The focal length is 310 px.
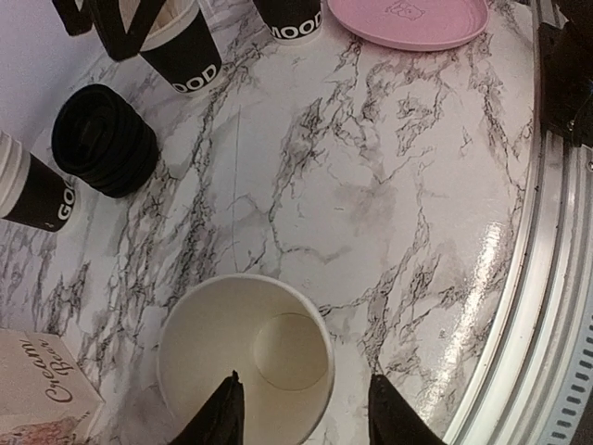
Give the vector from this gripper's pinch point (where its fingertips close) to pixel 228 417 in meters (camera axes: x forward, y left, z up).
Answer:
(-0.018, 0.022, 0.001)

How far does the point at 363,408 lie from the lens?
0.675 ft

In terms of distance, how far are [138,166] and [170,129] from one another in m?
0.069

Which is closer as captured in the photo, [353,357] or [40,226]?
[353,357]

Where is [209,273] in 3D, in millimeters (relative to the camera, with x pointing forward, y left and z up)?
(262, 80, -39)

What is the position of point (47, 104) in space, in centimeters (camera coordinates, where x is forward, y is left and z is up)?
(42.8, 48.6, 23.8)

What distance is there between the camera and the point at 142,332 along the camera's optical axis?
25.9 cm

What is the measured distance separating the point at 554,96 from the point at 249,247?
0.351 meters

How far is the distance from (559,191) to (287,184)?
256 mm

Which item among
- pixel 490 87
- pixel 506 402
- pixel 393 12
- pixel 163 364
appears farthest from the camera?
pixel 393 12

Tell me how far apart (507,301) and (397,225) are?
4.35 inches

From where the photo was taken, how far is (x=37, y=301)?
0.300 metres

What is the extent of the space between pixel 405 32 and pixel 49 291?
531mm

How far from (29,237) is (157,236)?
0.264m

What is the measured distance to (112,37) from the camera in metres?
0.111

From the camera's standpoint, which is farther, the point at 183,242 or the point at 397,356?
the point at 183,242

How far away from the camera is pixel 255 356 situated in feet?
0.754

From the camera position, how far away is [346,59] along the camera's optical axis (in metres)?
0.305

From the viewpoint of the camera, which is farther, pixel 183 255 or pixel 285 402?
pixel 183 255

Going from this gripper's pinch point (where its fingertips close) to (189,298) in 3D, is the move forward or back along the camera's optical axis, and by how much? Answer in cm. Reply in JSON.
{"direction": "forward", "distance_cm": 4.8}

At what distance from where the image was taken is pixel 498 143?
24.5 cm

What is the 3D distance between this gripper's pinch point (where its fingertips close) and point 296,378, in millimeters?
138

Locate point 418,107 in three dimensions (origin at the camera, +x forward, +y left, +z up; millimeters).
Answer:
(271, -111, 117)

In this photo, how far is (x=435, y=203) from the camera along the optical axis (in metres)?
0.241

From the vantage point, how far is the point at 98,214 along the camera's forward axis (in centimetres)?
31.2

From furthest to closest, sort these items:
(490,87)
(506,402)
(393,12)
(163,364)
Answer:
1. (393,12)
2. (490,87)
3. (506,402)
4. (163,364)

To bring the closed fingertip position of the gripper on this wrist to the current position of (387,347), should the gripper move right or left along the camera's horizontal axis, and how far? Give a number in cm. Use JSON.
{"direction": "right", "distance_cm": 6.3}
